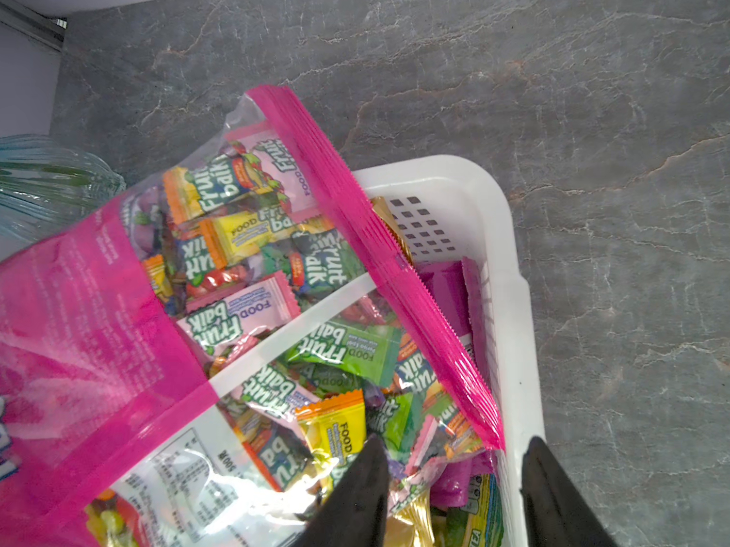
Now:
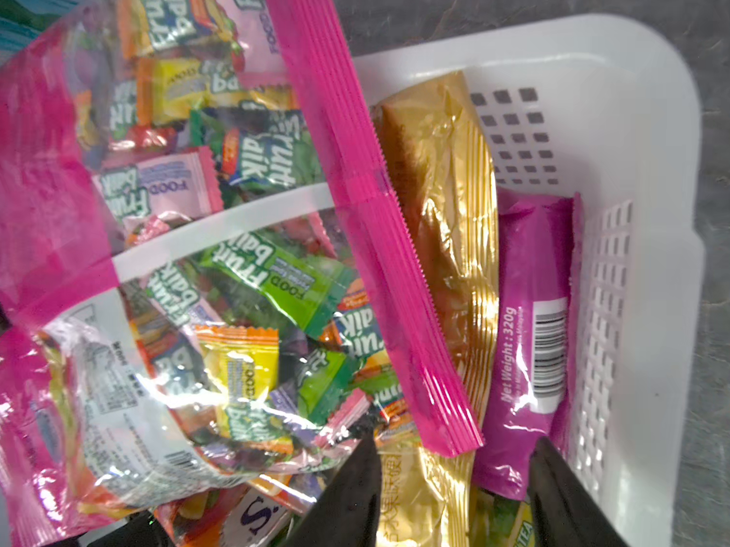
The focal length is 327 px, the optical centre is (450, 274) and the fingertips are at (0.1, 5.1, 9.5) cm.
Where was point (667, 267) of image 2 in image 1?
[510, 301]
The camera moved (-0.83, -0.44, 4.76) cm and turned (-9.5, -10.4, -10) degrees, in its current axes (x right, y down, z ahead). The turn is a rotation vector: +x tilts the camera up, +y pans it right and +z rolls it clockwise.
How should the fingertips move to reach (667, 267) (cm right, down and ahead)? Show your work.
Match in image 1: (510, 301)
Lens distortion: small
With the camera's turn undone = (510, 301) rotated by (9.5, 10.4, 10) degrees = (573, 263)
Disparity in x = 573 - 667 = -94 px
Pixels from centre = 573 - 450 = 123 px
Depth = (focal length * move right - pixels from centre * move ahead) / disparity = (327 * (-0.83) - 123 * 4.76) / (-94) = (-271.41 - 585.48) / (-94) = -856.89 / (-94) = 9.1 cm
Right of the camera = (x - centre x) * depth / focal length = (667 - 450) * 9.1 / 327 = 6.0 cm
Down from the camera = (y - centre y) * depth / focal length = (267 - 274) * 9.1 / 327 = -0.2 cm
From the fingertips = (right, down, depth) - fingertips = (6.0, -0.2, 9.1) - (0.1, 5.1, 9.5) = (5.9, -5.3, -0.4) cm
Is that point where the fingertips would close? no
